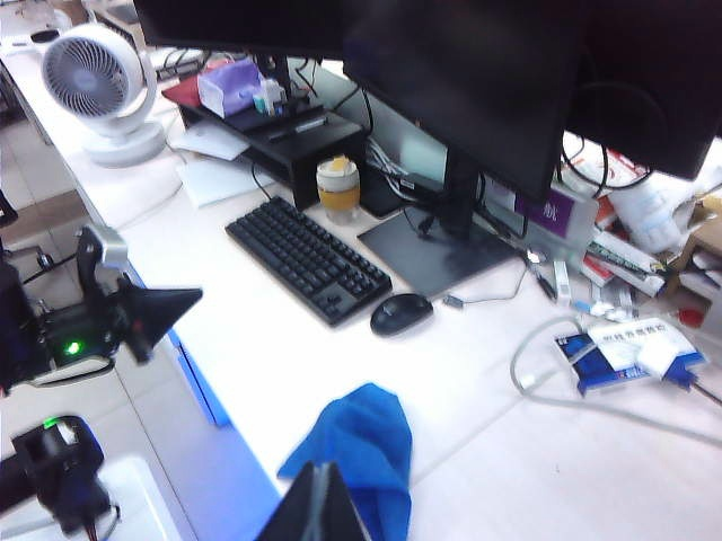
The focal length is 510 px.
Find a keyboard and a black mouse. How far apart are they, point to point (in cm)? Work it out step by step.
Keyboard: at (324, 271), depth ≈ 90.5 cm
Black mouse: at (399, 312), depth ≈ 82.4 cm
Difference across the image ≈ 14.5 cm
Depth difference = 90.5 - 82.4 = 8.1 cm
Straight-line distance = sqrt(difference across the image^2 + depth difference^2) = sqrt(14.5^2 + 8.1^2) = 16.6 cm
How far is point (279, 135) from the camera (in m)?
1.106
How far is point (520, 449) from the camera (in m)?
0.670
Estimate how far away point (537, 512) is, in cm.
60.9
